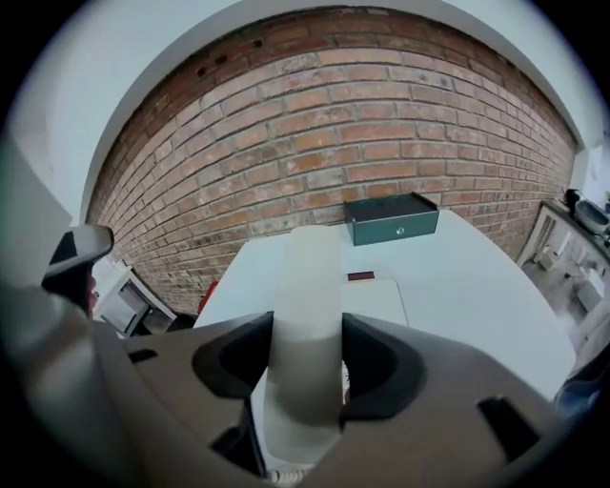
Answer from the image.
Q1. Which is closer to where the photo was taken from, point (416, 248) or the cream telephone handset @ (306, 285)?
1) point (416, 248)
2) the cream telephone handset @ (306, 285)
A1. 2) the cream telephone handset @ (306, 285)

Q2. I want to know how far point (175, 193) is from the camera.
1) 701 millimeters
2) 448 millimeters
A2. 2) 448 millimeters

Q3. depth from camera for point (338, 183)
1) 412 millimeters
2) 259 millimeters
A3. 1) 412 millimeters

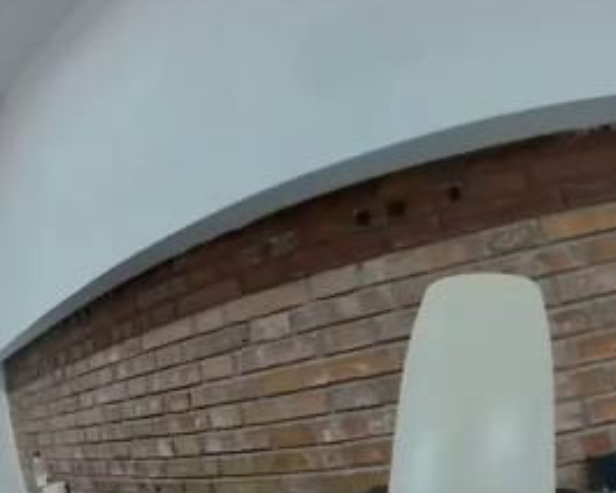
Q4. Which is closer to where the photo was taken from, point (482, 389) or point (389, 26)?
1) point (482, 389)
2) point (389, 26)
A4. 1) point (482, 389)

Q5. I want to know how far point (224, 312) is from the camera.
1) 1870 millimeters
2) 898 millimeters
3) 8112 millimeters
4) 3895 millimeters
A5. 2) 898 millimeters

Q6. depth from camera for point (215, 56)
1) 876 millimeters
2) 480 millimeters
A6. 1) 876 millimeters

